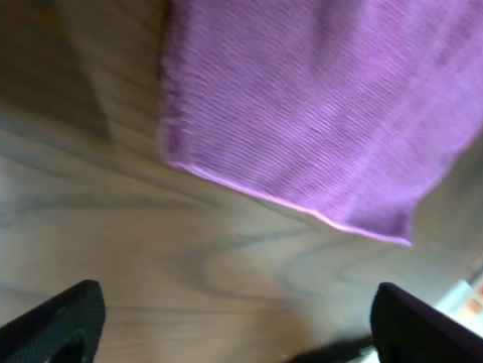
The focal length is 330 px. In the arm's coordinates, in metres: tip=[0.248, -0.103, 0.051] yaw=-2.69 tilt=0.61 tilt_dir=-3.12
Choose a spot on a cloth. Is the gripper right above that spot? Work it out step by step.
Cloth: pixel (334, 95)
Spot straight below the gripper: (151, 179)
Error right in the image ≈ 0.098 m
Error up in the image ≈ 0.016 m
Image right, in the arm's axes = (cos(yaw), sin(yaw)) = (cos(-2.69), sin(-2.69)) = (-0.900, -0.436)
Image up, in the arm's axes = (-sin(yaw), cos(yaw)) = (0.436, -0.900)
Move = error right × image right + error up × image up = 0.098 × (-0.900, -0.436) + 0.016 × (0.436, -0.900) = (-0.081, -0.057) m
Goal = tip + move = (0.248, -0.103) + (-0.081, -0.057) = (0.167, -0.160) m
Distance to move = √((-0.081)² + (-0.057)²) = 0.099 m
Lined up (within 0.02 m)? 0.099 ≥ 0.02, so no
